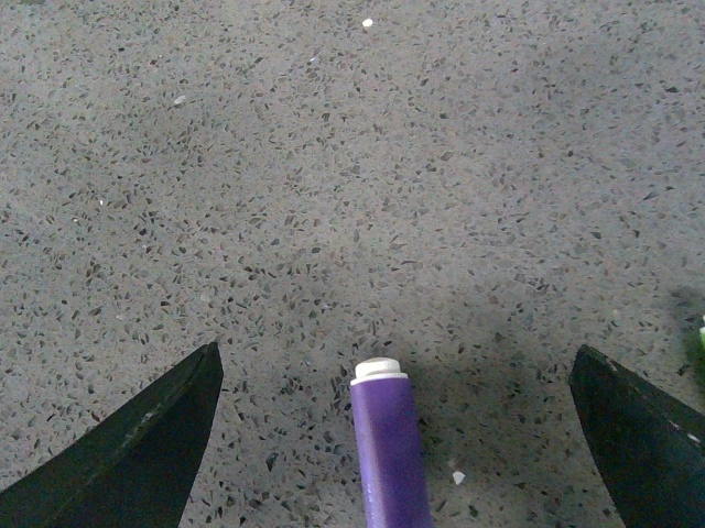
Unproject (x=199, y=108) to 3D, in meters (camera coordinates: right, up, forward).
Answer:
(-0.058, 0.061, 0.165)

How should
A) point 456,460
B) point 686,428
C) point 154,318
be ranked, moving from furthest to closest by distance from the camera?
point 154,318 > point 456,460 > point 686,428

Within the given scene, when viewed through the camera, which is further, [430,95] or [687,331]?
[430,95]

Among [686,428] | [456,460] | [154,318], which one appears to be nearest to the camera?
[686,428]

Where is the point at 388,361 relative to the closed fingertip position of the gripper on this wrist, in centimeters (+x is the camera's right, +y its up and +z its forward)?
(0.0, -0.2, 1.1)

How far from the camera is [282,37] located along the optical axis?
0.174 m

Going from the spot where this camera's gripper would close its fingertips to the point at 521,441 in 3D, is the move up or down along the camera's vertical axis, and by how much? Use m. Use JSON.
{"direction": "down", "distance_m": 0.023}

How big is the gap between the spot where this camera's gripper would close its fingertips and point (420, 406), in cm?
2.4

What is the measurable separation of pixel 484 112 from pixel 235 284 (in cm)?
10.1

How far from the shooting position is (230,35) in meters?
0.178

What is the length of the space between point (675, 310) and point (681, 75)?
0.084m

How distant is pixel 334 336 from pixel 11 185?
0.452ft

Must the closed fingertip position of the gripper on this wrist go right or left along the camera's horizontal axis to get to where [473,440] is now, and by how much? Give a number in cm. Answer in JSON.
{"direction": "right", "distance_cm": 2.2}

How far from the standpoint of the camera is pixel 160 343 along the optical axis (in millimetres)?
132

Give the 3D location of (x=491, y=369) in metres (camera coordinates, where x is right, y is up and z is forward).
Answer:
(0.038, -0.027, 0.119)

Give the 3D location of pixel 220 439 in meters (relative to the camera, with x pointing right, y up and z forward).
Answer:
(-0.036, -0.046, 0.120)

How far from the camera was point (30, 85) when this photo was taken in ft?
0.599

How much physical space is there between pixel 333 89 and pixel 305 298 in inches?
3.17

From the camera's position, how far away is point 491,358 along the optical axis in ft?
0.394

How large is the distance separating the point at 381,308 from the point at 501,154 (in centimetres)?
6.5

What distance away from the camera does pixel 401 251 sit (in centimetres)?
13.5

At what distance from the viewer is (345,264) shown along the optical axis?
0.442 feet

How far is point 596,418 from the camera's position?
0.092 meters

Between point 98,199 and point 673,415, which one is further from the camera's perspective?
point 98,199

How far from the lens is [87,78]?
179mm

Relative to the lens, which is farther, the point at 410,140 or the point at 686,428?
the point at 410,140
